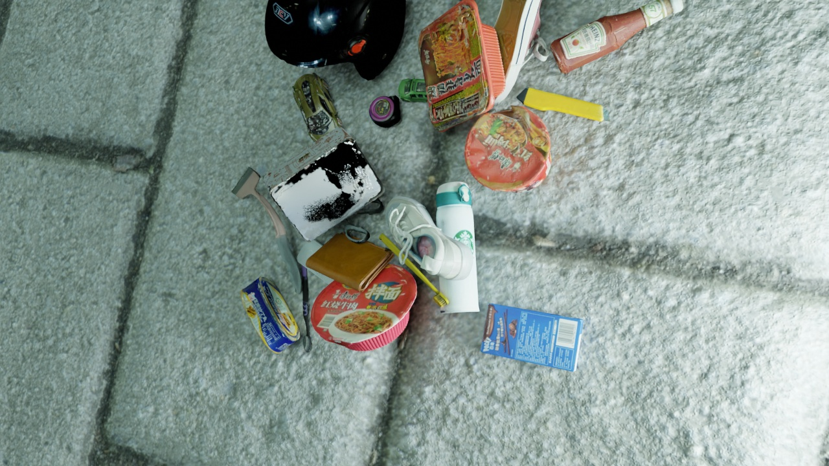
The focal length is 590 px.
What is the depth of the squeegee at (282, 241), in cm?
115.5
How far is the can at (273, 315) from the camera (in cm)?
115.0
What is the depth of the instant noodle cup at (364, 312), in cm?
103.8
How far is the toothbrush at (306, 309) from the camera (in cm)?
115.7
